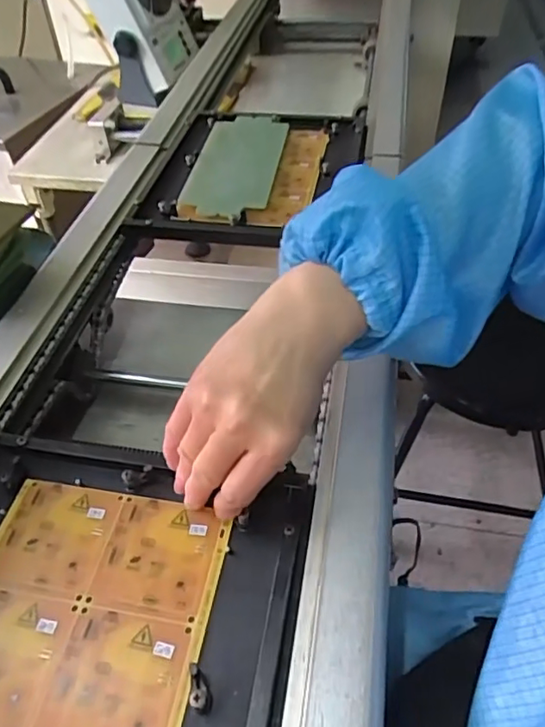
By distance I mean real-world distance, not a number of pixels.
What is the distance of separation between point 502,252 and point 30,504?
0.331 meters

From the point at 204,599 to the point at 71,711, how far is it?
0.084m

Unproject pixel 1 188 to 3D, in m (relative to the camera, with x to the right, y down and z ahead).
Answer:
(-0.568, -0.366, 1.174)

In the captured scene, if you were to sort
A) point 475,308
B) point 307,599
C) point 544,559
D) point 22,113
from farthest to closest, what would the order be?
1. point 22,113
2. point 475,308
3. point 307,599
4. point 544,559

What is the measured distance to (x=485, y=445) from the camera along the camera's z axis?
1236 mm

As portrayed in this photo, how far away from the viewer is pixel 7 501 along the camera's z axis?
14.80 inches

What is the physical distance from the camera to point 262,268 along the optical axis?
0.959 m

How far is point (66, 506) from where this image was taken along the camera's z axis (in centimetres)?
36.2

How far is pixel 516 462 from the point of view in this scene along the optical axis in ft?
3.972

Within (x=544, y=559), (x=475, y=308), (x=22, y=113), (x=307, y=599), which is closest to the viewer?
(x=544, y=559)

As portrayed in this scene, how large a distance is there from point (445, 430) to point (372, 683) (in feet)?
3.428

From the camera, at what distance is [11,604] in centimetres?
32.1

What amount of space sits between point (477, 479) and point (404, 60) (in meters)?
0.860

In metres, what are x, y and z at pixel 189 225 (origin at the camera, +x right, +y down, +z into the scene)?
(-0.086, -0.142, 0.579)

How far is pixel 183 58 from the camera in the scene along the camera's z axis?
3.337 feet

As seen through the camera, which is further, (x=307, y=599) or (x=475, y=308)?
(x=475, y=308)

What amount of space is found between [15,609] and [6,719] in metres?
0.055

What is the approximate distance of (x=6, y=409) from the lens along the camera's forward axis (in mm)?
431

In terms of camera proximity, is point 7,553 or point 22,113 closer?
point 7,553

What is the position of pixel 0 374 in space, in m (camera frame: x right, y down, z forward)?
(-0.209, 0.008, 0.430)

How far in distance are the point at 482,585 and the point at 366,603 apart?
2.931 feet

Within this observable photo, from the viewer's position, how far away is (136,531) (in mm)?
350

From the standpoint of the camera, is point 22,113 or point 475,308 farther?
point 22,113
